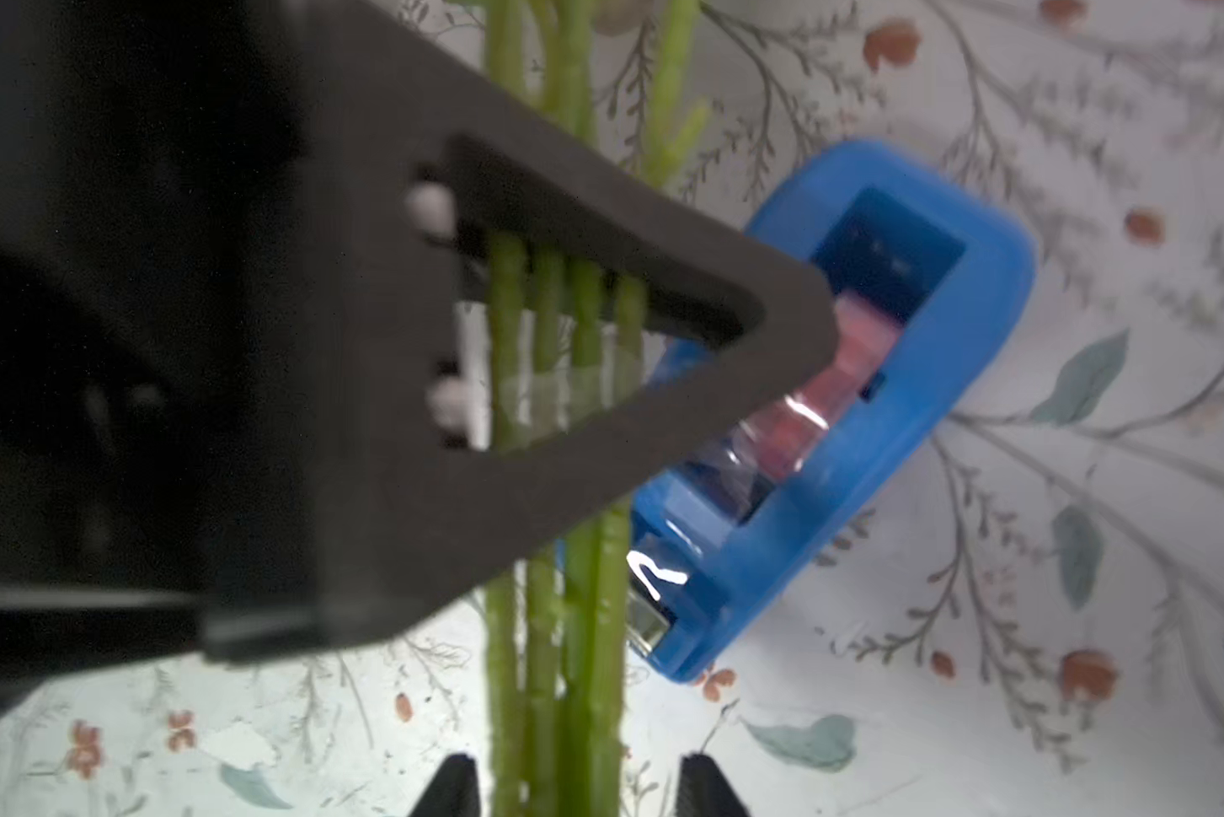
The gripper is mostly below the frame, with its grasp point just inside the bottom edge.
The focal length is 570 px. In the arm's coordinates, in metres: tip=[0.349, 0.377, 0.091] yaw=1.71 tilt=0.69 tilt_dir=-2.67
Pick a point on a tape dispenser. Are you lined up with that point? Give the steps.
Tape dispenser: at (940, 323)
Spot straight below the gripper: (582, 790)
Error right in the picture ≈ 0.065 m
Error up in the picture ≈ 0.078 m
Picture right, in the arm's axes = (cos(yaw), sin(yaw)) = (cos(1.71), sin(1.71)) = (-0.139, 0.990)
Picture up, in the arm's axes = (-sin(yaw), cos(yaw)) = (-0.990, -0.139)
Move = error right × picture right + error up × picture up = 0.065 × (-0.139, 0.990) + 0.078 × (-0.990, -0.139) = (-0.086, 0.054) m
Target = tip + move = (0.349, 0.377) + (-0.086, 0.054) = (0.263, 0.431) m
Distance to move = √((-0.086)² + 0.054²) = 0.102 m
Lined up (within 0.02 m)? 0.102 ≥ 0.02, so no
